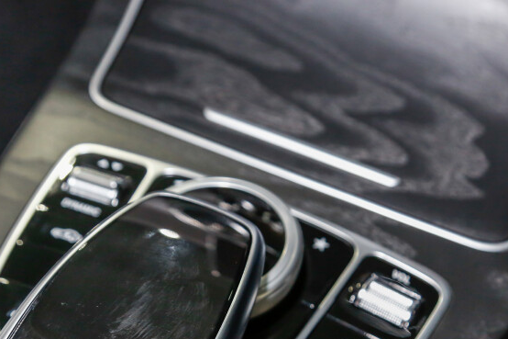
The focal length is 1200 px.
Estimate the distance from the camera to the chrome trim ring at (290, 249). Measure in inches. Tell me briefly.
16.1 inches, roughly.
